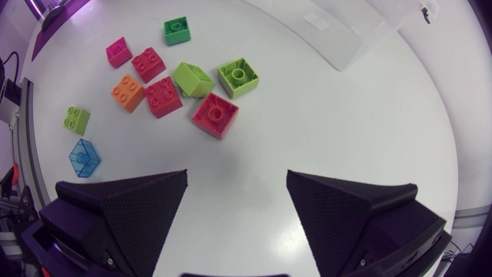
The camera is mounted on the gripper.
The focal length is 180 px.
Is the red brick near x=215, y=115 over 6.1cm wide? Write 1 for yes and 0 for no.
0
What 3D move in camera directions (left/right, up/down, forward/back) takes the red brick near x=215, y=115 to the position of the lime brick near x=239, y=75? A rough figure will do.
Right 2cm, up 4cm, forward 1cm.
